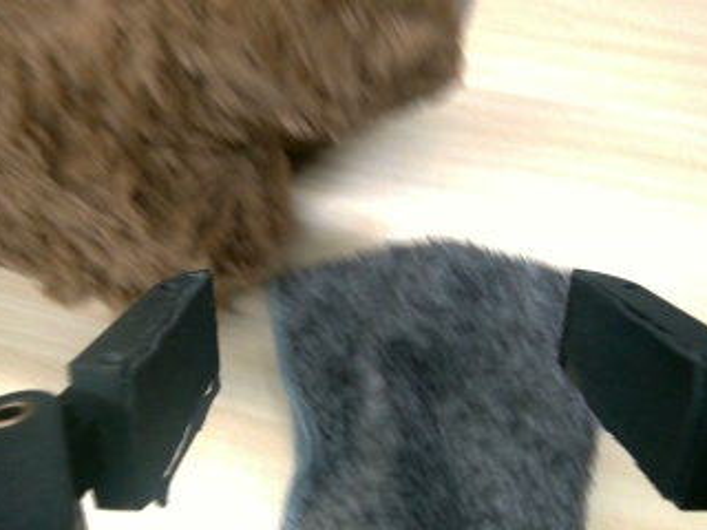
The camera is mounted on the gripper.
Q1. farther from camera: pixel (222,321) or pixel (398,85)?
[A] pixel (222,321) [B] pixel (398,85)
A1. A

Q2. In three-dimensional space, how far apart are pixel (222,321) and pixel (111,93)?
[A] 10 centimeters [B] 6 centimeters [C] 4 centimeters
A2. A

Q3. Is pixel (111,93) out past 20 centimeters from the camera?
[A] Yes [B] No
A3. B

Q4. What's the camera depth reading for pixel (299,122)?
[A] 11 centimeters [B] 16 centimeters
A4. B

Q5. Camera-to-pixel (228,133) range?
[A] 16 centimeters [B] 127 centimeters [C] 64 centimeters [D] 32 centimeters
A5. A

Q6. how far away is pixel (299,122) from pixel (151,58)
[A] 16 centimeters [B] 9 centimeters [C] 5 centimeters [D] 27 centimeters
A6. C

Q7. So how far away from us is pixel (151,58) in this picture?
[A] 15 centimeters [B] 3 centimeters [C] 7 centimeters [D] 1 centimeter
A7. A

